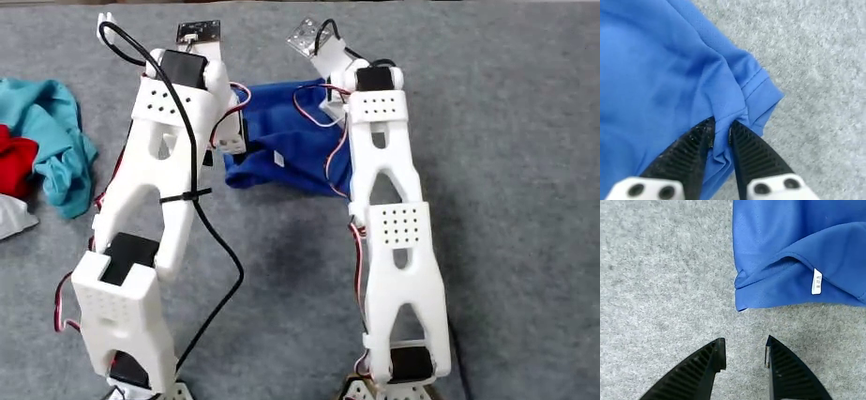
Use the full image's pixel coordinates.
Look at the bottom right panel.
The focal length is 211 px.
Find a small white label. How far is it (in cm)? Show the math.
Pixel: (817, 282)
Edges: (816, 294), (817, 270)
Size in the image = √((817 - 816)² + (294 - 270)²) = 24 px
Physical size ≈ 2.2 cm
Depth = focal length × physical size / size in the image = 211 × 2.2 / 24 = 19.3 cm
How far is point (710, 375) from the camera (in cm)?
11.0
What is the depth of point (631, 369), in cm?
23.8
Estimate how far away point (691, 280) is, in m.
0.203
